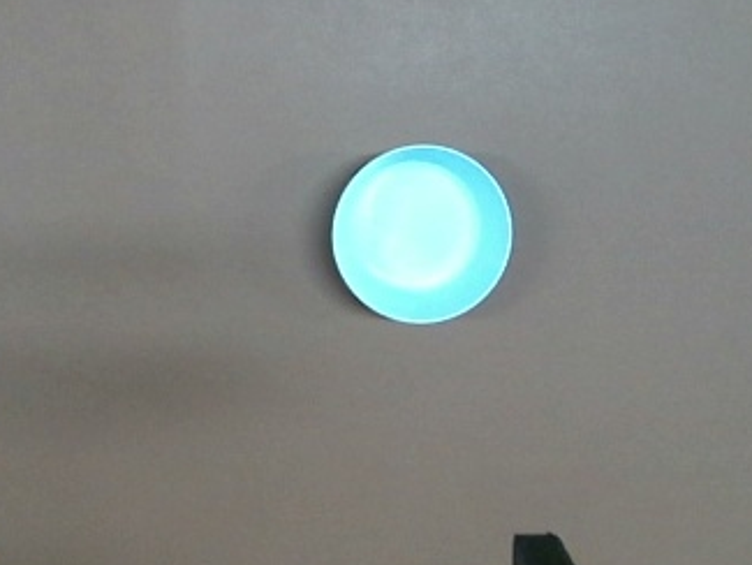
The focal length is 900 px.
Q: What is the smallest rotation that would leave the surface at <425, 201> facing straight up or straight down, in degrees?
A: 2
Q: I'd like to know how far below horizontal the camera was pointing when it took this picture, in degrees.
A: 78
